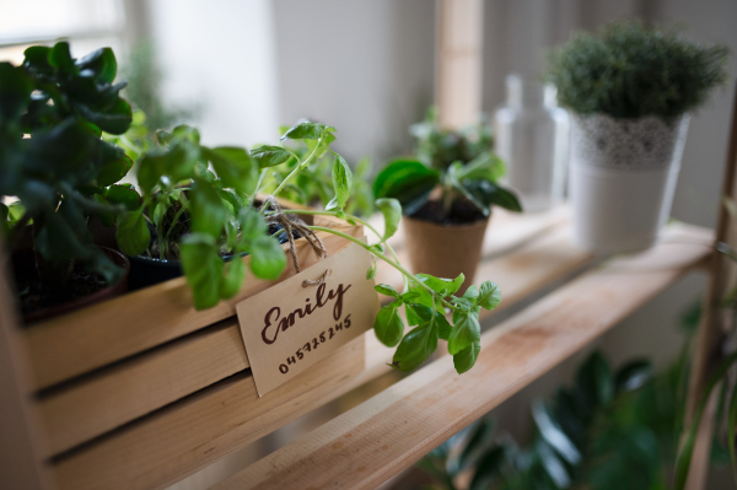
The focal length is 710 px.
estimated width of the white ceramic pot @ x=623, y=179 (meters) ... 0.142
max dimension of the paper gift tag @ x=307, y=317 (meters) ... 0.105
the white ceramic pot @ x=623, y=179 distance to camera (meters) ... 0.715
